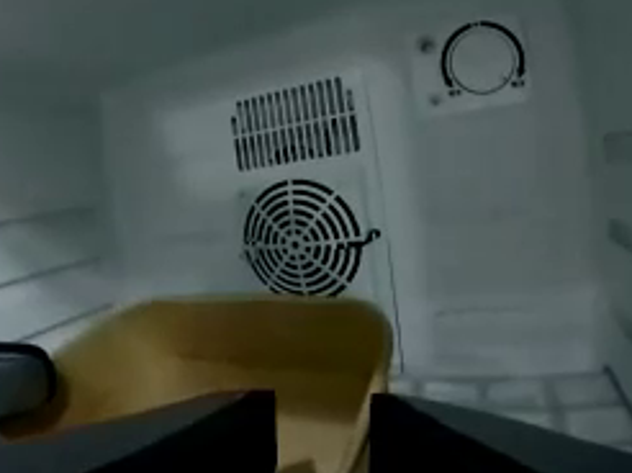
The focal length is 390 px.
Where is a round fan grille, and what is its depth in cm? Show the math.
Position in the image: (301, 235)
Edges: (257, 197), (349, 283)
Span in pixels = sqrt((349 - 257)^2 + (283 - 197)^2) = 126 px
Actual span ≈ 8.1 cm
Depth = focal length * actual span / span in pixels = 390 * 8.1 / 126 = 25.1 cm
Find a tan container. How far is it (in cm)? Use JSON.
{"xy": [158, 353], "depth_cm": 18.9}
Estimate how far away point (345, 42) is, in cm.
22.5
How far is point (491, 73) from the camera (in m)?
0.197
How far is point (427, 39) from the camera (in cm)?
20.7
